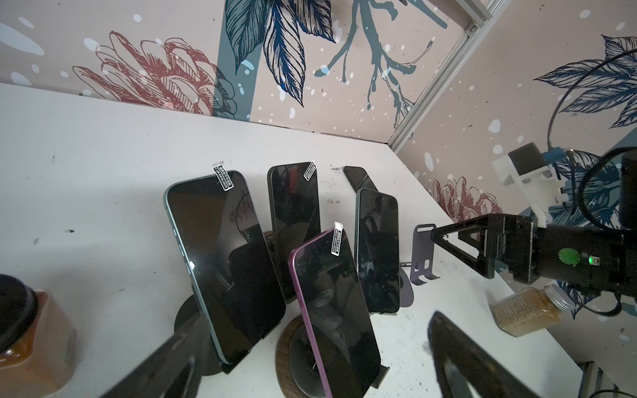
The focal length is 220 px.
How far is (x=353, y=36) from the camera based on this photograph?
1.805 feet

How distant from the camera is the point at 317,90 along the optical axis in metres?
0.605

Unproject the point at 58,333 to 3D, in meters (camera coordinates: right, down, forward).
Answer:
(-0.181, 0.092, 0.157)

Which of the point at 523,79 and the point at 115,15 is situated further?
the point at 523,79

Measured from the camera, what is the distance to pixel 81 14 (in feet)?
1.123

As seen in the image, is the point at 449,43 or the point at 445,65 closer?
the point at 449,43

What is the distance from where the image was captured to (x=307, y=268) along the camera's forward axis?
188 mm

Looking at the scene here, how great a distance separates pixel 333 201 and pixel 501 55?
60.9 centimetres

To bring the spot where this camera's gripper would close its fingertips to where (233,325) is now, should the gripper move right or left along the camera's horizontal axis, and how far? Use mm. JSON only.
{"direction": "left", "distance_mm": 70}

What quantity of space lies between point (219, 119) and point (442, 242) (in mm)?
475

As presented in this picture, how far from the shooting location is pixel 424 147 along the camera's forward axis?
2.620 ft

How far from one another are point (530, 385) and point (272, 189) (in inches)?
20.70

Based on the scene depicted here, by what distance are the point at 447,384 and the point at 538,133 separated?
71.5cm

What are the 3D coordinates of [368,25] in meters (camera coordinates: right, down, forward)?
(0.123, -0.384, 0.543)

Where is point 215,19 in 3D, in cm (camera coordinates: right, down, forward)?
(-18.9, -30.5, 41.6)

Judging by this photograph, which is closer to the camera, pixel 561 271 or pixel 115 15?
pixel 561 271

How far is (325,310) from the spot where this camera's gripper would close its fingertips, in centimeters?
10.9

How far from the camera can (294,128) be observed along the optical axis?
649mm

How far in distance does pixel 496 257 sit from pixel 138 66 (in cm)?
61.6

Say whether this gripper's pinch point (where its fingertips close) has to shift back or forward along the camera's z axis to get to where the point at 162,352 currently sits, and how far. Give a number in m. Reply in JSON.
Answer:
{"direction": "back", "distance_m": 0.023}

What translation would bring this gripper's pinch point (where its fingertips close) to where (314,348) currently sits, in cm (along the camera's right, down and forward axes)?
(-0.1, 6.9, 9.1)

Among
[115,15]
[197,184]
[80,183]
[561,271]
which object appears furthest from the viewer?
[115,15]

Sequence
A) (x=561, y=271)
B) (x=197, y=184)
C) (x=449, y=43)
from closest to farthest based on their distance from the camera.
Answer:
(x=197, y=184) < (x=561, y=271) < (x=449, y=43)

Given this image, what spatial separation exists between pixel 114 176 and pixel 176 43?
265mm

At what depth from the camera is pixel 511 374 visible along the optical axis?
64 millimetres

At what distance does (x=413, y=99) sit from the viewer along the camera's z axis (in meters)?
0.779

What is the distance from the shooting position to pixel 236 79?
0.501 metres
